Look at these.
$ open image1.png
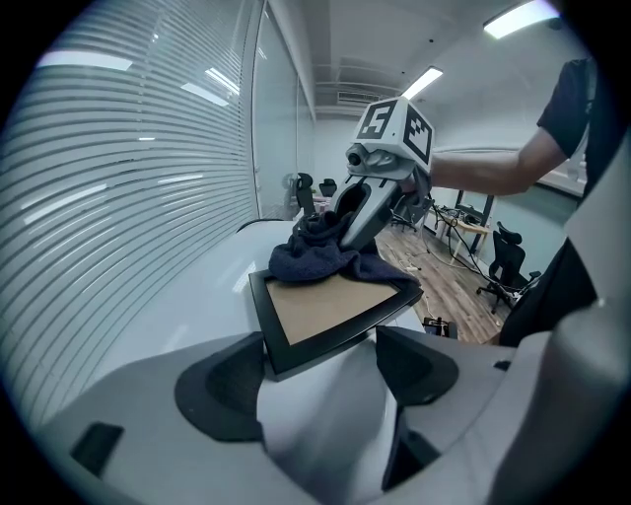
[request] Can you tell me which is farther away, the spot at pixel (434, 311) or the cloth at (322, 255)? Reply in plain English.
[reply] The spot at pixel (434, 311) is farther.
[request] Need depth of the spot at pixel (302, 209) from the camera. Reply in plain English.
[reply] I'd say 1.5 m.
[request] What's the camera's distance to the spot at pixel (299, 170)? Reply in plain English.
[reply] The depth is 1.6 m.
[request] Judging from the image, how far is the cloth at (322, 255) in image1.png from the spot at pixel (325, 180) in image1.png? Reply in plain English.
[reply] Looks like 3.0 m.
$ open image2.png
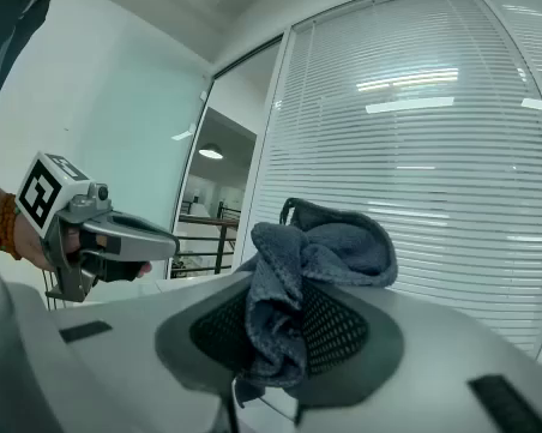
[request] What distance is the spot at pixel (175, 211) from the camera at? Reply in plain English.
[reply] Maybe 1.4 m.
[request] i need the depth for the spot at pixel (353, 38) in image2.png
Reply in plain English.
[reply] About 0.6 m from the camera.
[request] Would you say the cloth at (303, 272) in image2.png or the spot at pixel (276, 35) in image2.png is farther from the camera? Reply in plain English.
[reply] The spot at pixel (276, 35) in image2.png is the farther one.
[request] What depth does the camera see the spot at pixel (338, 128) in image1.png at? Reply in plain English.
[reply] Around 2.5 m.
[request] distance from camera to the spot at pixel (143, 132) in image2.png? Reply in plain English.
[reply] 1.1 m from the camera.
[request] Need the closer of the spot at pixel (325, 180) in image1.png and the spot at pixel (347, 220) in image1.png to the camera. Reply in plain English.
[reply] The spot at pixel (347, 220) in image1.png is closer to the camera.
